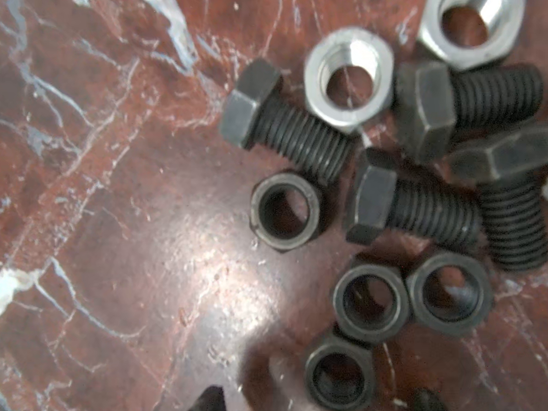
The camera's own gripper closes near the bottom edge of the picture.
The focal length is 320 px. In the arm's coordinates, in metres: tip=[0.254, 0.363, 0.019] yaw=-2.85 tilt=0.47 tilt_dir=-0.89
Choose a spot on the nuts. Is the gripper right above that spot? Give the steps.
Nuts: at (369, 302)
Spot straight below the gripper: (310, 401)
Offset right in the image ≈ 0.017 m
Offset up in the image ≈ 0.026 m
Image right, in the arm's axes = (cos(yaw), sin(yaw)) = (cos(-2.85), sin(-2.85)) = (-0.958, -0.287)
Image up, in the arm's axes = (-sin(yaw), cos(yaw)) = (0.287, -0.958)
Move = offset right · image right + offset up · image up = 0.017 · (-0.958, -0.287) + 0.026 · (0.287, -0.958) = (-0.009, -0.030) m
New position = tip + move = (0.254, 0.363) + (-0.009, -0.030) = (0.245, 0.333) m
Length of the move = √((-0.009)² + (-0.030)²) = 0.031 m
Lined up (within 0.02 m)? 0.031 ≥ 0.02, so no
